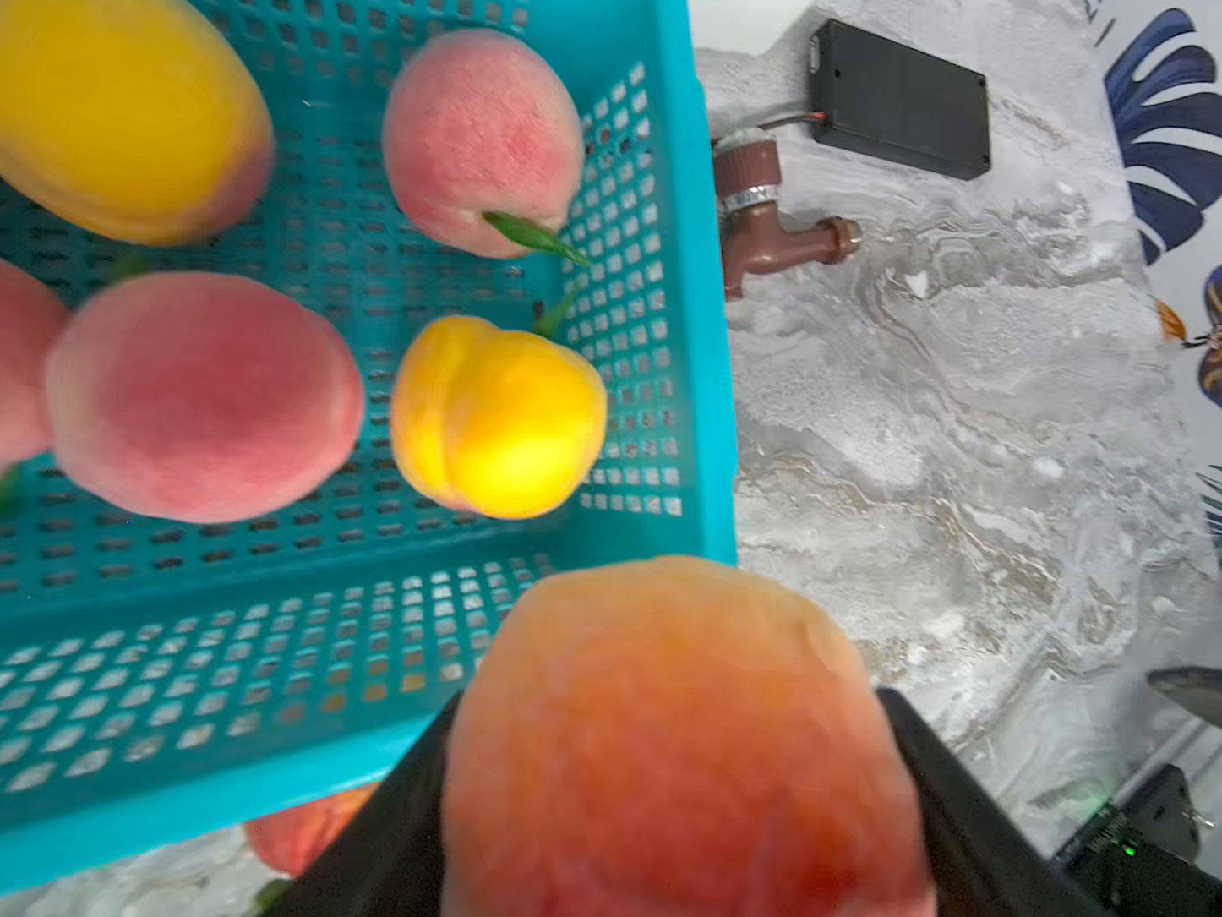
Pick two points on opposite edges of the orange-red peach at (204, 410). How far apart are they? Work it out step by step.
Actual size ≈ 7.1 cm
Edges: (204, 273), (204, 522)
Size in pixels = 522 − 273 = 249 px
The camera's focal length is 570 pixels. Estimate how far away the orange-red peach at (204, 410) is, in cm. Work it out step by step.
Depth = focal length × actual size / size in pixels = 570 × 7.1 / 249 = 16.3 cm
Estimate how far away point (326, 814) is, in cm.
18.1
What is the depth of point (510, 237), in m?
0.23
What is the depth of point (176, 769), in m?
0.15
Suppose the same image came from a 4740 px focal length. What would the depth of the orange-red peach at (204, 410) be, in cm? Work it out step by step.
Depth = focal length × actual size / size in pixels = 4740 × 7.1 / 249 = 135.2 cm
